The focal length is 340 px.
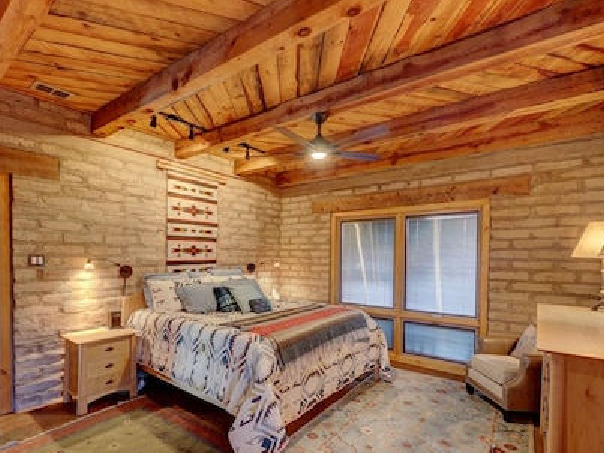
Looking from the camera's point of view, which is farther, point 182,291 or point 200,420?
point 182,291

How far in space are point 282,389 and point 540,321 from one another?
169cm

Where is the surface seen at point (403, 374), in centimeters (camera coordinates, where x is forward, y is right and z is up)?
(393, 115, -174)

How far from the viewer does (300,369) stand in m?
2.58

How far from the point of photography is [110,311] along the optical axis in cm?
330

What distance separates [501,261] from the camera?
3828 mm

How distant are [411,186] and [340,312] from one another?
6.11ft

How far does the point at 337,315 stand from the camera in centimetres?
342

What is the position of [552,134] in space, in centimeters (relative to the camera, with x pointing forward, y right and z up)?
(363, 236, 84)

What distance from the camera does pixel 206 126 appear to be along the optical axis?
365 centimetres

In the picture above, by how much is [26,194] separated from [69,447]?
208 centimetres

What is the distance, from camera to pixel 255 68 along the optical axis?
2.57 metres

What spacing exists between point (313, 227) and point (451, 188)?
1931 millimetres

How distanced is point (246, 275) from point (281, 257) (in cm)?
77

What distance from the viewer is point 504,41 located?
2.08m

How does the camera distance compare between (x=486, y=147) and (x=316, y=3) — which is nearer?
(x=316, y=3)

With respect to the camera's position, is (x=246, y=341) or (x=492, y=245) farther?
(x=492, y=245)

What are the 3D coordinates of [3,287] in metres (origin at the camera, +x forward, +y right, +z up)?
(2.63, -2.50, -0.51)

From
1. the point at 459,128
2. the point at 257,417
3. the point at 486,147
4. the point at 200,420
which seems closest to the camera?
the point at 257,417

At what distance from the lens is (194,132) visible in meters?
3.75

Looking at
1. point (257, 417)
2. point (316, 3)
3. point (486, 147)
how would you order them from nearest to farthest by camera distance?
1. point (316, 3)
2. point (257, 417)
3. point (486, 147)

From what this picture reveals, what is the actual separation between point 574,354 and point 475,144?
304 centimetres

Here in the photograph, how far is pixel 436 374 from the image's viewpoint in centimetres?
396
